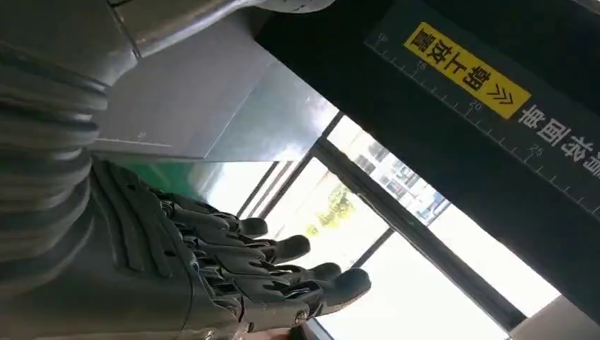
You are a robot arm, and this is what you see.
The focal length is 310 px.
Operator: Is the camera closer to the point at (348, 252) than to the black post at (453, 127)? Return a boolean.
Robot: False
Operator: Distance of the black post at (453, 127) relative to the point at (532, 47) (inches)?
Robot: Approx. 2.4 inches
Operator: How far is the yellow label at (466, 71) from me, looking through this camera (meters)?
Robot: Approx. 0.189 meters
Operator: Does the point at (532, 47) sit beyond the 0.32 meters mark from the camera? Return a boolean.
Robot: False
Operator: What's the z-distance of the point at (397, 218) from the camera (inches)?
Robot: Approx. 104.5 inches
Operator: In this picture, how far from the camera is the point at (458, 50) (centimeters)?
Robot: Approx. 19.1 centimeters
